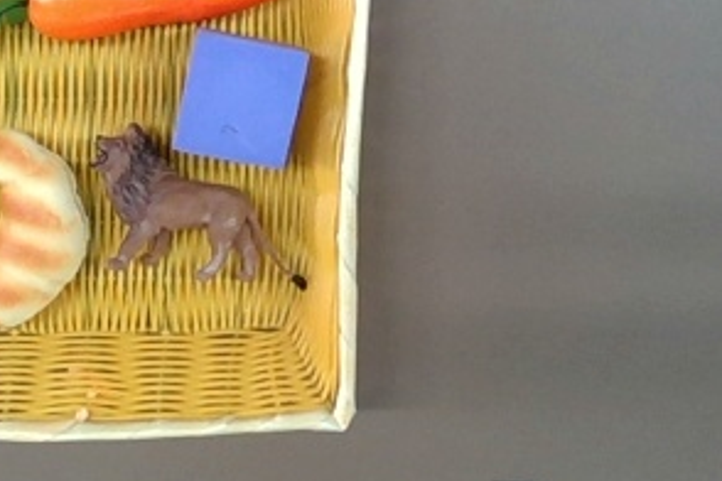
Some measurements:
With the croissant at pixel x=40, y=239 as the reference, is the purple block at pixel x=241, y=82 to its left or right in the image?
right
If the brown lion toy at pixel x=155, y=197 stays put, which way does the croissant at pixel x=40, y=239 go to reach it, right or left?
right
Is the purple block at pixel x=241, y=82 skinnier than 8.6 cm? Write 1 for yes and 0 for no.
1
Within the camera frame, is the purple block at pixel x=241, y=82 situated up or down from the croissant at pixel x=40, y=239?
up
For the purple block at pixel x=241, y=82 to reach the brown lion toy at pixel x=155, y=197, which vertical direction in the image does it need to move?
down
